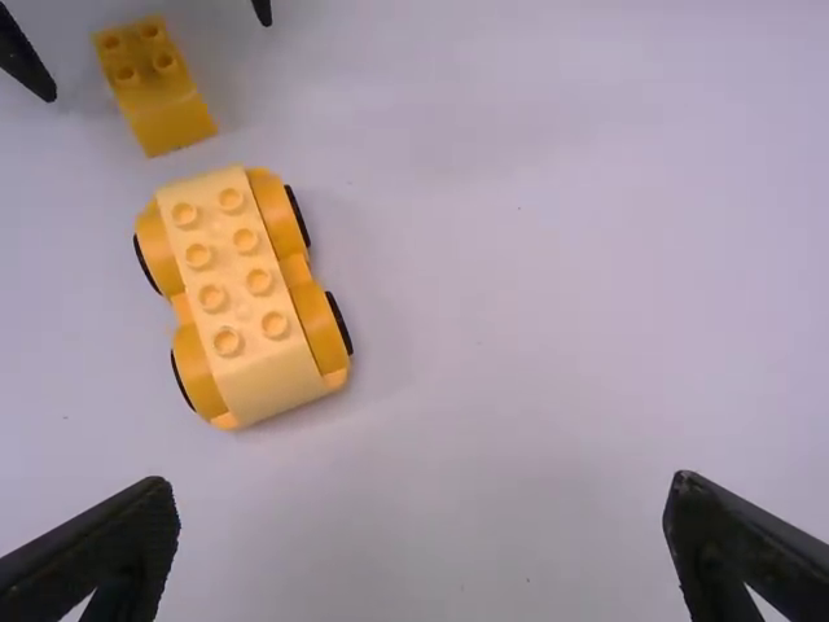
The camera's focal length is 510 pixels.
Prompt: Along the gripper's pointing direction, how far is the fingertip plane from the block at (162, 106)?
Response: 15.4 centimetres

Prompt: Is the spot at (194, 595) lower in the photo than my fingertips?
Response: yes

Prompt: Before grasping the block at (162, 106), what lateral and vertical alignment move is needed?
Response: 10.6 centimetres to the left; 6.0 centimetres up

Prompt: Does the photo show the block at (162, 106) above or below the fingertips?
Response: above

